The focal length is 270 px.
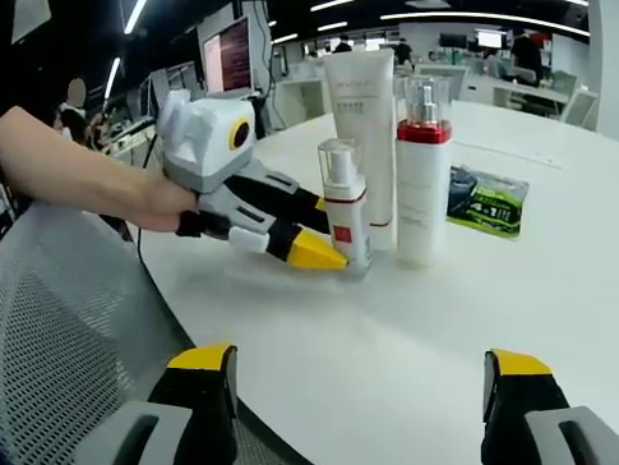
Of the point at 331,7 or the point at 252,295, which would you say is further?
the point at 331,7

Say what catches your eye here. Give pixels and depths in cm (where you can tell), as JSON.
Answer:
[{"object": "green sachet", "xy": [486, 198], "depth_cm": 29.6}, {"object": "grey mesh chair", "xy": [40, 344]}]

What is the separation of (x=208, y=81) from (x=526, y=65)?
407.8 centimetres

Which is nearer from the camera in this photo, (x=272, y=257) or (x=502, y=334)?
(x=502, y=334)

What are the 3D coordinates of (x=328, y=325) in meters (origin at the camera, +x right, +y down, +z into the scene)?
(0.014, 0.074, 0.207)

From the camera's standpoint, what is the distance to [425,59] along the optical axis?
4.44 meters

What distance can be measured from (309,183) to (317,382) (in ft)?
1.05

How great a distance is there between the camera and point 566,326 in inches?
5.29

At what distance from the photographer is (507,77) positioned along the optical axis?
2.04 meters

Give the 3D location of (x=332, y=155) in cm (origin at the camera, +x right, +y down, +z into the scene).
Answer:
(1.5, -5.3, 18.0)

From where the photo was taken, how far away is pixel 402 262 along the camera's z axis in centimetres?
24.5

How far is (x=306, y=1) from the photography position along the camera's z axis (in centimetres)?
390.8

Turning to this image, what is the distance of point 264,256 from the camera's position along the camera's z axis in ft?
0.97

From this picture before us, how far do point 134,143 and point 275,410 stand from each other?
1.98 metres

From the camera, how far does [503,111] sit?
2.371 ft

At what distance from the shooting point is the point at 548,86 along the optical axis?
6.567 ft

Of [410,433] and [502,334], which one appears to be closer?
[410,433]

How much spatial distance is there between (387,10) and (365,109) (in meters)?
6.14
